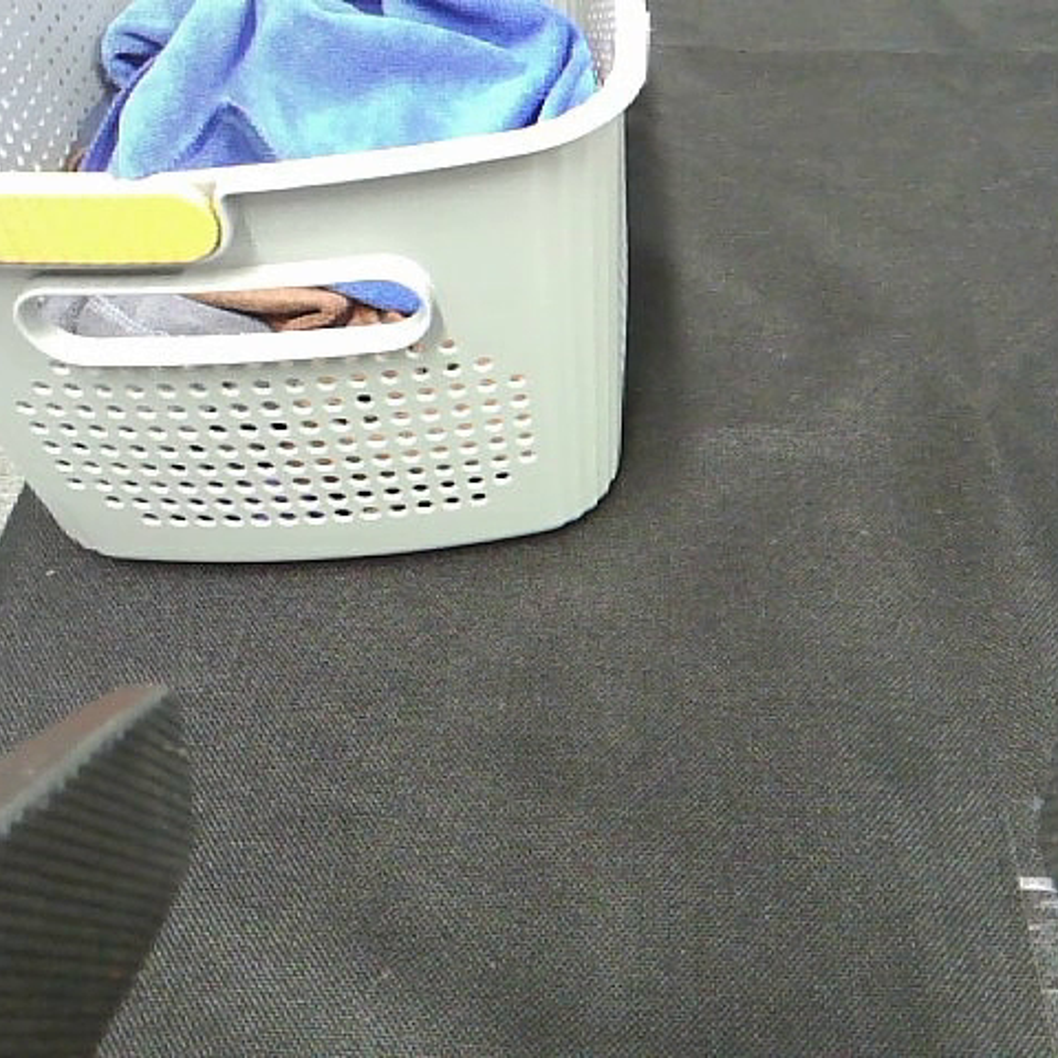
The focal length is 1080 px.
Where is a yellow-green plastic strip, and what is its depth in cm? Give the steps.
Pixel: (67, 228)
Edge pixels: (71, 268), (73, 175)
Span in the image = sqrt((73 - 71)^2 + (268 - 175)^2) = 93 px
Real span ≈ 2.6 cm
Distance = focal length * real span / span in the image = 1080 * 2.6 / 93 = 30.2 cm
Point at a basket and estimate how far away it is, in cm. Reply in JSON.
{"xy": [362, 417], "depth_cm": 36.8}
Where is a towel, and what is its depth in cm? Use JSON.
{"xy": [340, 78], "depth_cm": 52.3}
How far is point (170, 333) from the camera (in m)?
0.437
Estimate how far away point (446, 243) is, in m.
0.316
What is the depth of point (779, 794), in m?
0.375
